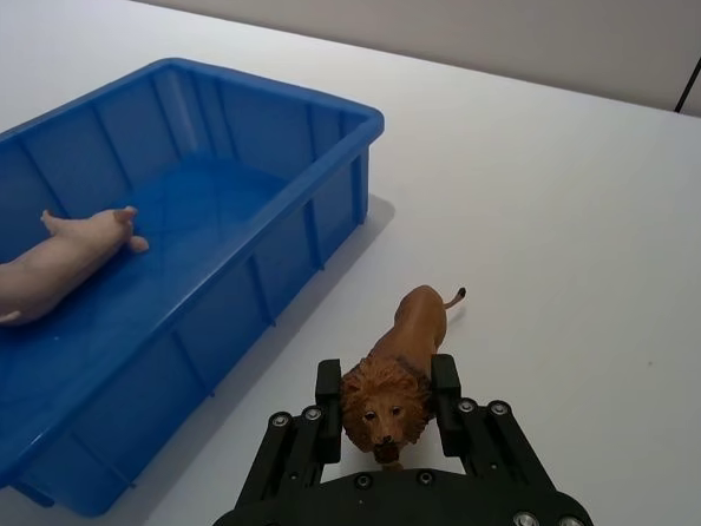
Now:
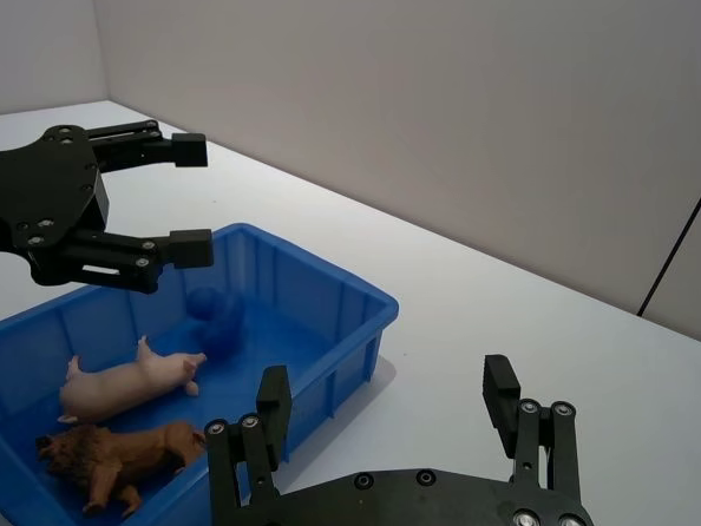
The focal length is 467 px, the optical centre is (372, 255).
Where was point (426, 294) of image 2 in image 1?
[419, 124]
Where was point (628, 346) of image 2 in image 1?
[669, 145]
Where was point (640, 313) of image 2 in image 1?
[678, 108]
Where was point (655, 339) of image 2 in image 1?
[700, 134]
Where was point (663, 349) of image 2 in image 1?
out of view
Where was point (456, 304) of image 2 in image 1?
[456, 130]
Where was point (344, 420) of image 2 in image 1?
[337, 271]
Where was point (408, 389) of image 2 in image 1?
[412, 227]
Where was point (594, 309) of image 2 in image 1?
[622, 113]
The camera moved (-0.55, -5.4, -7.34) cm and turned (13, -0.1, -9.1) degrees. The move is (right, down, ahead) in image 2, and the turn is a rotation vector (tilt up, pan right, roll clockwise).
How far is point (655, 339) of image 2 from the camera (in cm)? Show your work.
Same point in image 1: (700, 134)
Lens distortion: small
With the camera's turn undone = (700, 134) rotated by (-13, 0.1, 9.1) degrees = (701, 294)
Disparity in x = 701 - 655 = 46 px
Pixels from centre = 701 - 372 = 329 px
Depth = (focal length * move right - pixels from centre * move ahead) / disparity = (467 * (-0.55) - 329 * (-7.34)) / 46 = (-256.85 - (-2414.86)) / 46 = 2158.01 / 46 = 46.9 cm
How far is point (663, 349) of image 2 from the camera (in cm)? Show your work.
Same point in image 1: out of view, so can't triangulate
Depth by eye ≈ 45.5 cm
